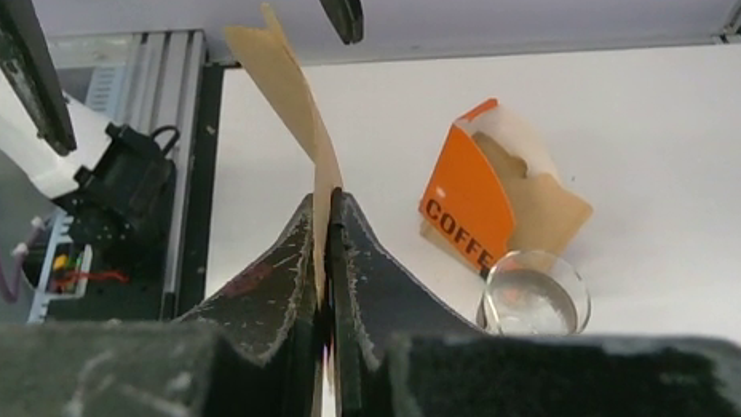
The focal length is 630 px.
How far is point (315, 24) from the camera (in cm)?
82.0
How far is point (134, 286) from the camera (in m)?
0.579
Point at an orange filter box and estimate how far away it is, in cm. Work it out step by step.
Location: (494, 200)
Edge pixels: (441, 153), (566, 245)
Apparent size = √((566 - 441)² + (245 - 153)²) = 155 px
Actual size ≈ 13.4 cm
Depth = focal length × actual size / apparent size = 630 × 13.4 / 155 = 54.5 cm
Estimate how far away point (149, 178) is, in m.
0.526
